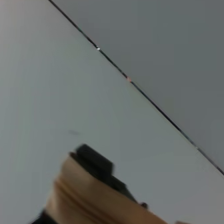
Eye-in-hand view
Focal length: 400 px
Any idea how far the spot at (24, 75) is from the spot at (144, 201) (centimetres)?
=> Roughly 38.3 centimetres
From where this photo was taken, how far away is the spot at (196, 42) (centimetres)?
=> Roughly 70.4 centimetres
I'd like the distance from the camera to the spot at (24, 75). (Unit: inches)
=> Roughly 35.5 inches
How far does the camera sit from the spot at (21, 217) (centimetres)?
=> Roughly 80.1 centimetres
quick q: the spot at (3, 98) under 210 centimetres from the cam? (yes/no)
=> Yes
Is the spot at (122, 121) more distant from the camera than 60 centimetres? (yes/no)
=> Yes
